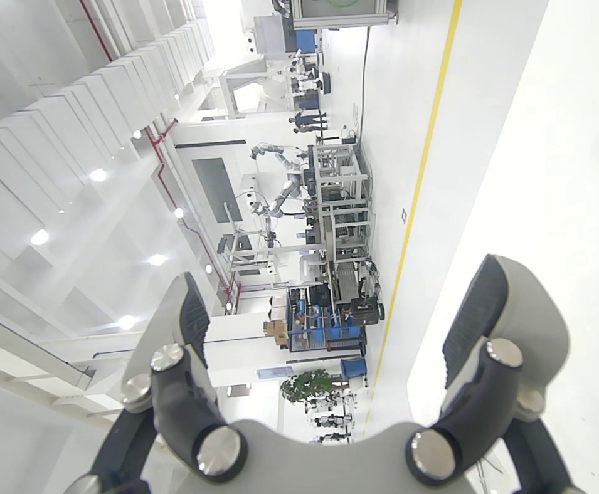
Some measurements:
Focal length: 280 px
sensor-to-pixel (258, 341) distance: 21 ft
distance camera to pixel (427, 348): 2 ft
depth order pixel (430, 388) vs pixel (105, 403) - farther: Pixel (105, 403)
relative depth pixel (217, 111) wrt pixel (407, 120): 13 ft
